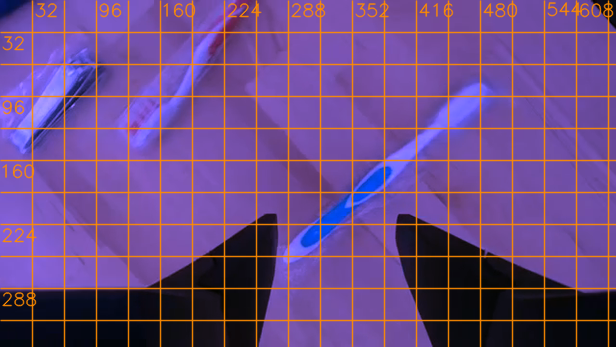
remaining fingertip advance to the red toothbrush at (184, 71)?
4.5 inches
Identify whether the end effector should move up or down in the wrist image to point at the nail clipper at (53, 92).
up
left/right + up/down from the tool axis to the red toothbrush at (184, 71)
left by 3.6 inches, up by 2.0 inches
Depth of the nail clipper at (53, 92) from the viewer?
7.6 inches
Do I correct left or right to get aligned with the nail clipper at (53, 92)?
left
